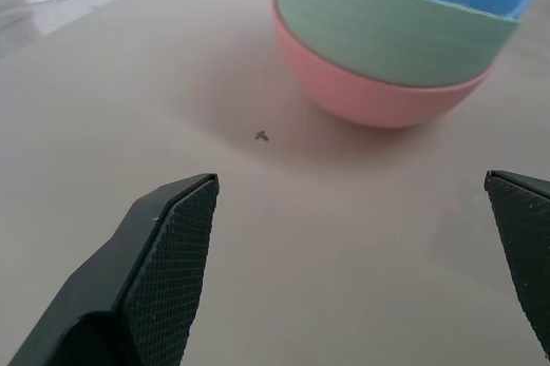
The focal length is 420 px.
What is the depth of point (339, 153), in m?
0.241
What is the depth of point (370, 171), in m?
0.233
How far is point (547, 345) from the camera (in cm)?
7.5
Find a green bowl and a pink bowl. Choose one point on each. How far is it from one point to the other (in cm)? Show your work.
Green bowl: at (382, 27), depth ≈ 18.3 cm
Pink bowl: at (376, 96), depth ≈ 21.1 cm
Difference in the image plane ≈ 2.7 cm
Depth difference = 21.1 − 18.3 = 2.8 cm
Distance = √(difference in the image plane² + depth difference²) = √(2.7² + 2.8²) = 3.9 cm
